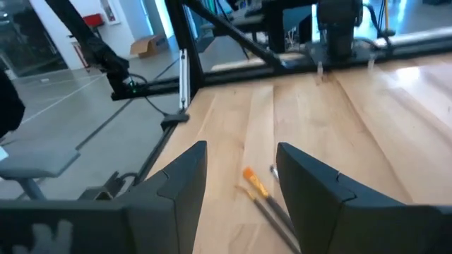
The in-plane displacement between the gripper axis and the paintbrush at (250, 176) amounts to 23mm to the right and 110mm down.
